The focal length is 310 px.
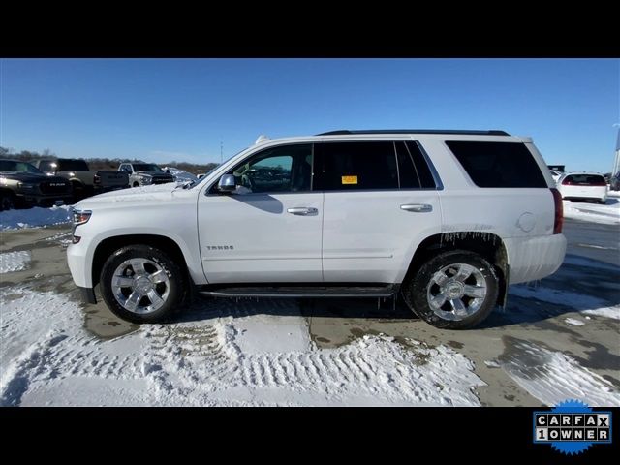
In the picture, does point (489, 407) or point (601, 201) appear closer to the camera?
point (489, 407)

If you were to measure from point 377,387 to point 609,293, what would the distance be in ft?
13.7

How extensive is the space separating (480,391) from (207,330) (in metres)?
2.50

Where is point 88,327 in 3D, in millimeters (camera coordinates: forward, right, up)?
(3154, -2280, -983)

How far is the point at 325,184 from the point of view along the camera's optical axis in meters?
3.11

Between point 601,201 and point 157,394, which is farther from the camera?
point 601,201

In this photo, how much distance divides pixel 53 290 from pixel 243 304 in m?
2.63

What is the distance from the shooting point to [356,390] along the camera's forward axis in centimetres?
233

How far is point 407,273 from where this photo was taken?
3227 mm

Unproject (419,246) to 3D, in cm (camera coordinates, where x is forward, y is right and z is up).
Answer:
(315, 113, -14)

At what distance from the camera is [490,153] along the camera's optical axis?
3213 millimetres

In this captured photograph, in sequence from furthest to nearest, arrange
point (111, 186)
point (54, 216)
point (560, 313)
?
1. point (111, 186)
2. point (54, 216)
3. point (560, 313)

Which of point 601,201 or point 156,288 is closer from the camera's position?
point 156,288

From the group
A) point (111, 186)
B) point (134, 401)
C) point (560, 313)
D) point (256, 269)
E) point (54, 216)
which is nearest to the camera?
point (134, 401)

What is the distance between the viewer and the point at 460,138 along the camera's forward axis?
324cm

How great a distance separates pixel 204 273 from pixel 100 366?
1.13 meters

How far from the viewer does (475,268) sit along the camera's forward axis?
3.14 meters

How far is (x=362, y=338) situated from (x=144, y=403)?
191 cm

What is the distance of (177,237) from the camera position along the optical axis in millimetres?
3041

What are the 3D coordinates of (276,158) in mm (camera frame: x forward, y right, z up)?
(3291, -359, 797)

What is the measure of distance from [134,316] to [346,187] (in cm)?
257

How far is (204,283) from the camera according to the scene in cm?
318

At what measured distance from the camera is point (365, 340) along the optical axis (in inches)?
118
